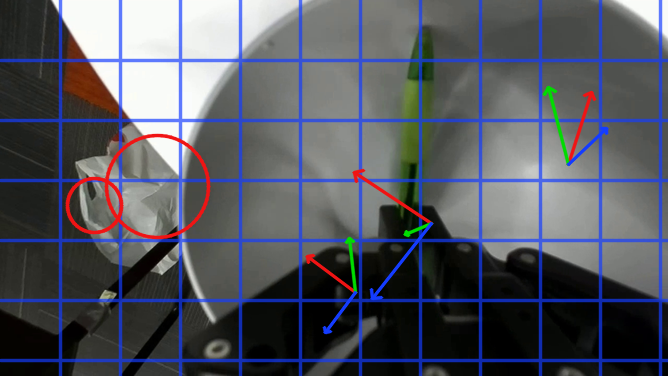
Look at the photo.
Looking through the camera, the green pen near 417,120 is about 5.8 inches away.
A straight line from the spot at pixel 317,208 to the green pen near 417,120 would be 2.4 inches long.
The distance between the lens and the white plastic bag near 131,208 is 31.9 inches.
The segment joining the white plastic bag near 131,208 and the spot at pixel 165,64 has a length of 28.7 inches.
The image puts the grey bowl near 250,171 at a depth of 5.6 inches.
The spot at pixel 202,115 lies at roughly 4.4 inches from the camera.
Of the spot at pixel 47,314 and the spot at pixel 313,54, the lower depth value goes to the spot at pixel 313,54.
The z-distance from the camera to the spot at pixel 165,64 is 7.1 inches.
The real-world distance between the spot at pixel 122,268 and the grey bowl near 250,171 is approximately 51.7 inches.
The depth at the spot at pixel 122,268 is 49.0 inches.
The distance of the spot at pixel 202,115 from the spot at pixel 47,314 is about 66.2 inches.
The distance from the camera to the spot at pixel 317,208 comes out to 7.0 inches.
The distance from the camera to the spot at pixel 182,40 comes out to 6.9 inches.
